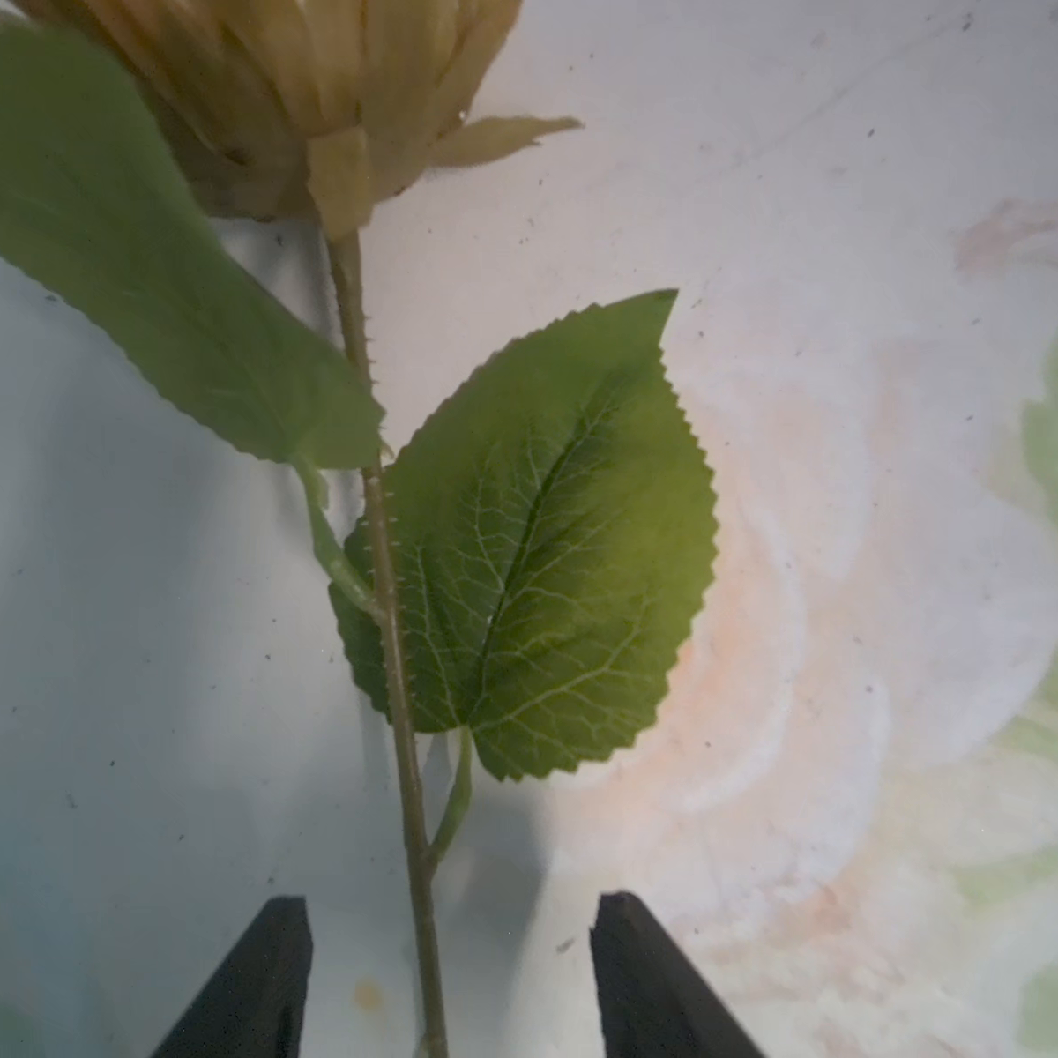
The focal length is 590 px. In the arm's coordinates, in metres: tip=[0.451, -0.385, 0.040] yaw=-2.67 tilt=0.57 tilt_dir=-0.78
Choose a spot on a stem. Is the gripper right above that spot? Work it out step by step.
Stem: pixel (465, 755)
Going straight down, the gripper lands at: (473, 846)
Offset right in the image ≈ -0.002 m
Offset up in the image ≈ 0.017 m
Image right, in the arm's axes = (cos(yaw), sin(yaw)) = (cos(-2.67), sin(-2.67)) = (-0.891, -0.454)
Image up, in the arm's axes = (-sin(yaw), cos(yaw)) = (0.454, -0.891)
Move = offset right × image right + offset up × image up = -0.002 × (-0.891, -0.454) + 0.017 × (0.454, -0.891) = (0.010, -0.014) m
Target = tip + move = (0.451, -0.385) + (0.010, -0.014) = (0.461, -0.399) m
Distance to move = √(0.010² + (-0.014)²) = 0.017 m
Lined up (within 0.02 m)? 0.017 < 0.02, so yes
